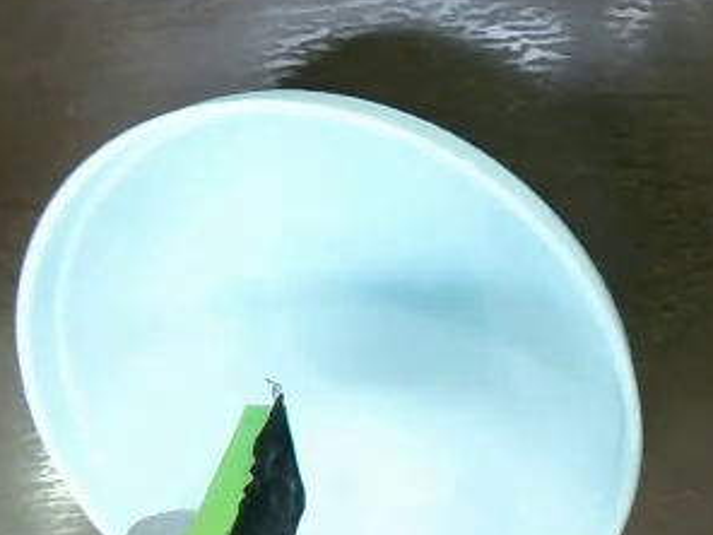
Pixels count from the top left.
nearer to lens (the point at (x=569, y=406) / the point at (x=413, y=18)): the point at (x=569, y=406)
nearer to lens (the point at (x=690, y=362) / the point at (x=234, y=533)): the point at (x=234, y=533)
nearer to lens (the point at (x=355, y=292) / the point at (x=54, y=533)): the point at (x=355, y=292)
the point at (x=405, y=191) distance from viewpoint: 5.2 inches
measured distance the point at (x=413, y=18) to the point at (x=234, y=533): 4.2 inches
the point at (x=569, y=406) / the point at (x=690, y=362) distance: 2.5 inches
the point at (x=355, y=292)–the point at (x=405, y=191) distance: 0.8 inches
